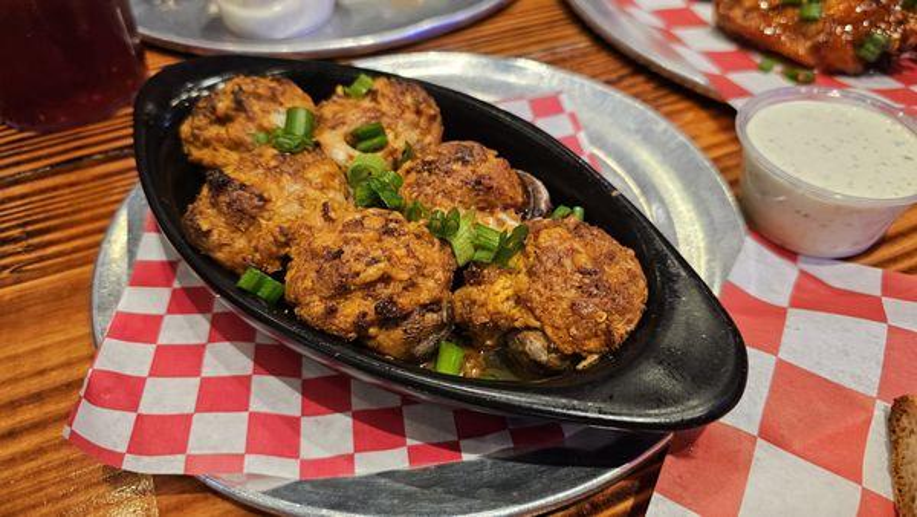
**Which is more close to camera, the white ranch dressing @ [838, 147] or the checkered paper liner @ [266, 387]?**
The checkered paper liner.

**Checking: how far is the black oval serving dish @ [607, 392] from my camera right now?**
24.6cm.

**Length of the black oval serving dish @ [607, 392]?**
20.0cm.

